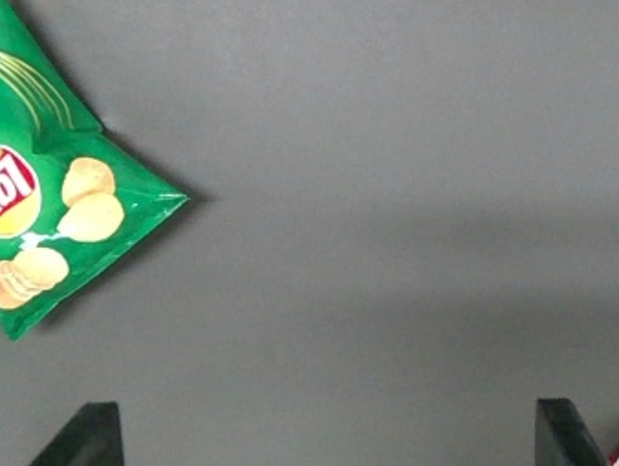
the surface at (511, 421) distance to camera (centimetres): 56.3
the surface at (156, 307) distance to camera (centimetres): 56.4
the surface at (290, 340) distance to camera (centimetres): 55.9
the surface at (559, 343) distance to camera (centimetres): 54.2
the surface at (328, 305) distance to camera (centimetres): 55.0
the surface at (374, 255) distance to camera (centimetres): 53.7
